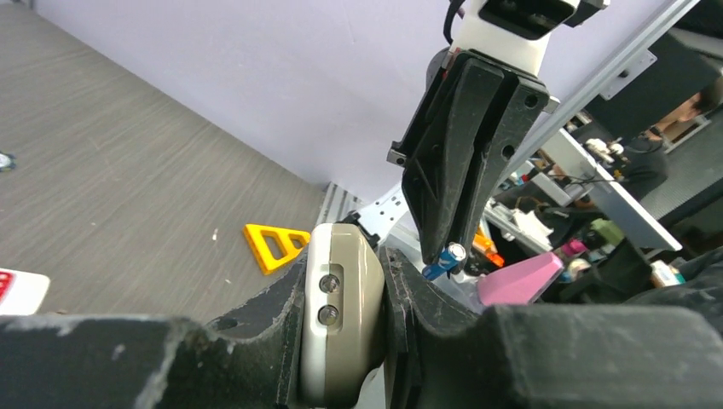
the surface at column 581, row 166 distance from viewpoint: 35.3 inches
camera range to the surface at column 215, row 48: 29.9 inches
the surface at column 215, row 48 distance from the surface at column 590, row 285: 112.0 inches
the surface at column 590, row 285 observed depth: 103.3 inches
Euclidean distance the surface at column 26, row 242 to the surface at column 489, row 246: 41.8 inches
